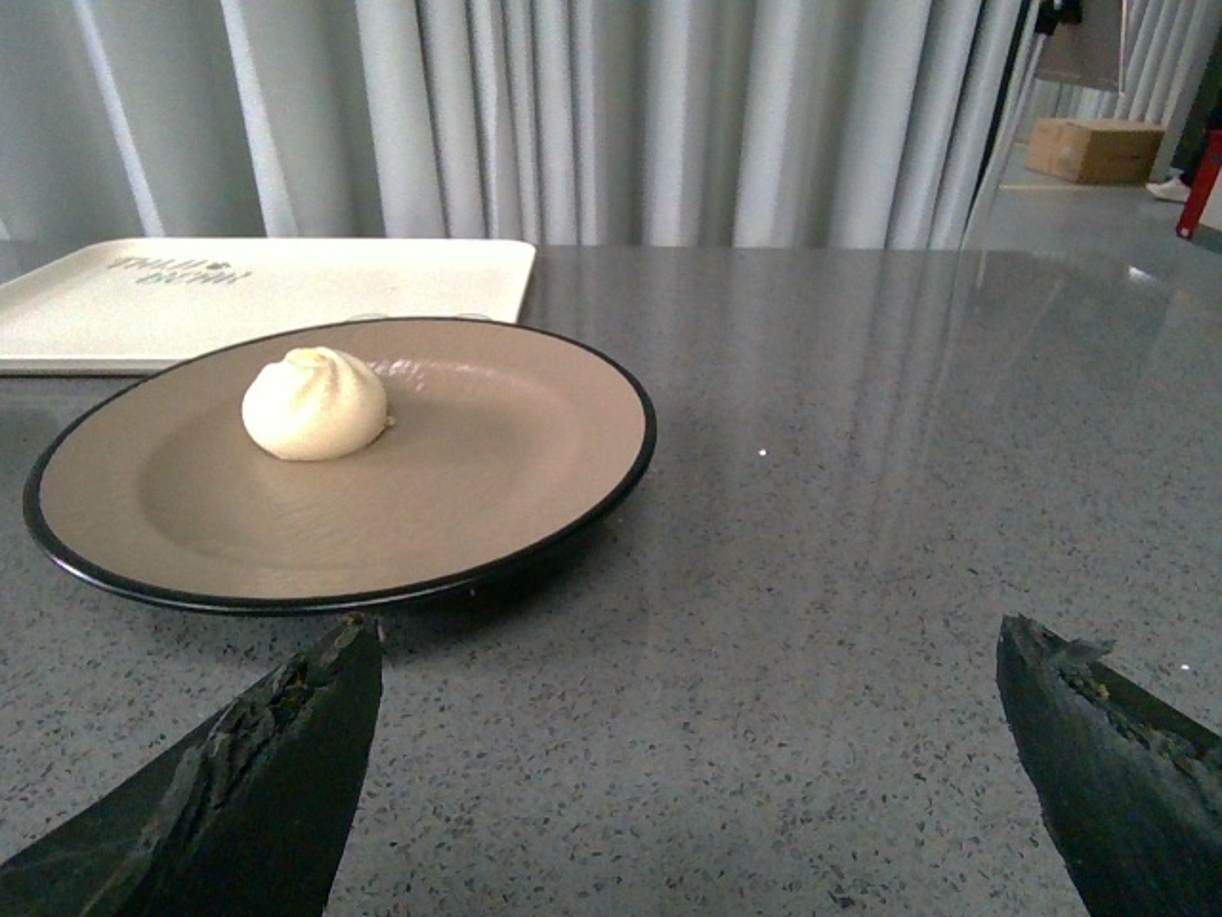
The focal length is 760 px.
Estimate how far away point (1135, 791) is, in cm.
7.7
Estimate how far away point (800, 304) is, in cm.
58.4
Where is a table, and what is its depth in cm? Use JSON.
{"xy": [860, 480], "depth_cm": 35.6}
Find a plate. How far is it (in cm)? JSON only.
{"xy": [478, 480], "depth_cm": 31.0}
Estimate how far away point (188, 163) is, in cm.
68.9
